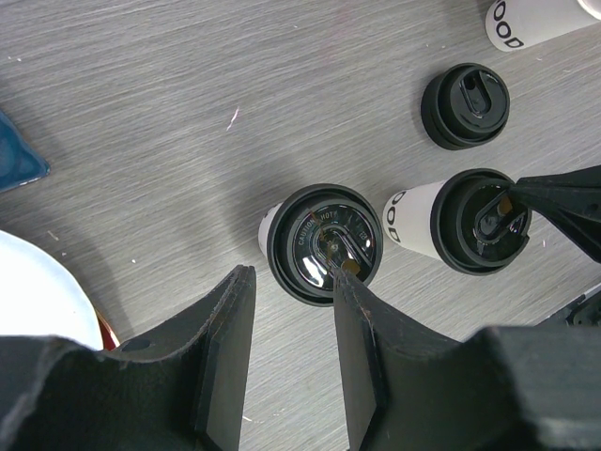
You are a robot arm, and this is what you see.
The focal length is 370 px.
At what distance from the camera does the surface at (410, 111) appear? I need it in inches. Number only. 16.0
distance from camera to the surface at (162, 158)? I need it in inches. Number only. 13.1
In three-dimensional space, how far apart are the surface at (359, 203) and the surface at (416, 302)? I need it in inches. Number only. 8.0
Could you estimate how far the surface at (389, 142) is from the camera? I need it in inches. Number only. 15.8
